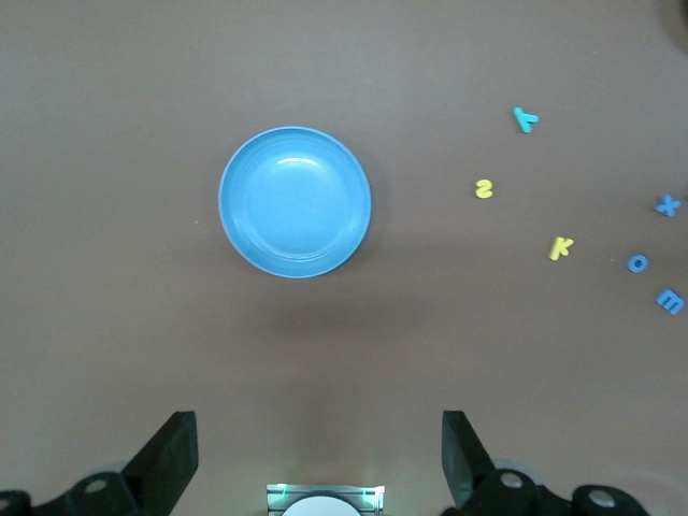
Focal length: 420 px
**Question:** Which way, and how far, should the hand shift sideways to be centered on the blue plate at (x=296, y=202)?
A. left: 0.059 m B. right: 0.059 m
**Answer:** A. left: 0.059 m

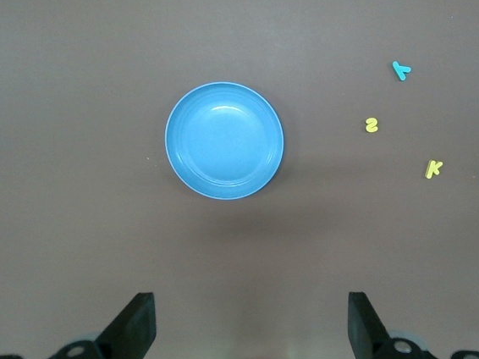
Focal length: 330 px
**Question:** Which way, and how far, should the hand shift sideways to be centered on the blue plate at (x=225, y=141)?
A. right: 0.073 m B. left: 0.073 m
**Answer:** B. left: 0.073 m

